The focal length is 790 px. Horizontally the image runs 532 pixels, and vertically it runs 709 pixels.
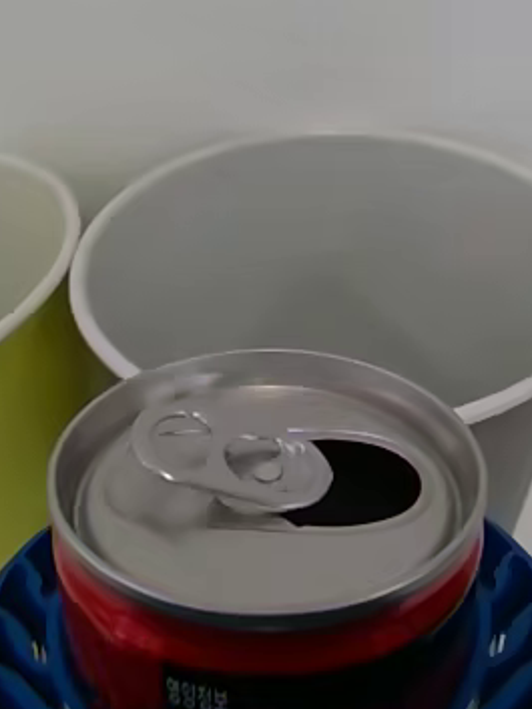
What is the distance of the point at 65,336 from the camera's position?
1.072ft

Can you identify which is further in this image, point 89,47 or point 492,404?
point 89,47

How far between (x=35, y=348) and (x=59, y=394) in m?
0.039

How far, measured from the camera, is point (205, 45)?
1.190 feet

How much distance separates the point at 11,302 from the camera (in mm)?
413

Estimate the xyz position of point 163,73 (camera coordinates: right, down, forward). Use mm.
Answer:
(-50, -137, 372)

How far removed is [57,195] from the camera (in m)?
0.357

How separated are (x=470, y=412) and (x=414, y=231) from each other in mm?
178

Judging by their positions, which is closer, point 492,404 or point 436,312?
point 492,404

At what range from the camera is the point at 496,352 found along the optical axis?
0.386 meters

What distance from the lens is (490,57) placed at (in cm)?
36.6

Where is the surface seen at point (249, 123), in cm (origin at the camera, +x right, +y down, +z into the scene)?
(-0.8, -11.7, 38.9)

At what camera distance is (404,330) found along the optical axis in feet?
1.427

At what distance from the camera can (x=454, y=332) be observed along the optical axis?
1.352 ft

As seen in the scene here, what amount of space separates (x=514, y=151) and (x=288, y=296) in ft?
0.462

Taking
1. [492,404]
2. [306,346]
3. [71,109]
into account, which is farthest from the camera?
[306,346]
